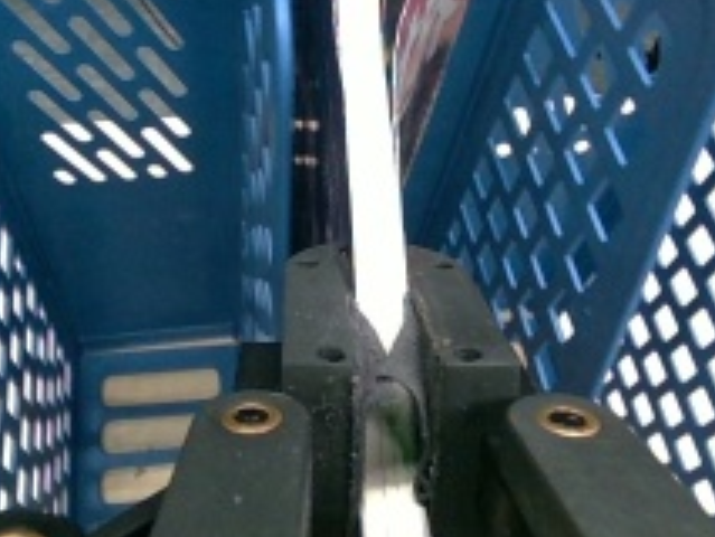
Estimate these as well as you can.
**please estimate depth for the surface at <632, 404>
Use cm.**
32.8

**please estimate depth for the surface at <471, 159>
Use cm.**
26.6

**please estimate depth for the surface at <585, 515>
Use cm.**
6.2

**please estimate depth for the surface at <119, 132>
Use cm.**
24.3

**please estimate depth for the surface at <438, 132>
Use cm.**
27.2

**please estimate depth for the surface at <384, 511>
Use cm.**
8.0

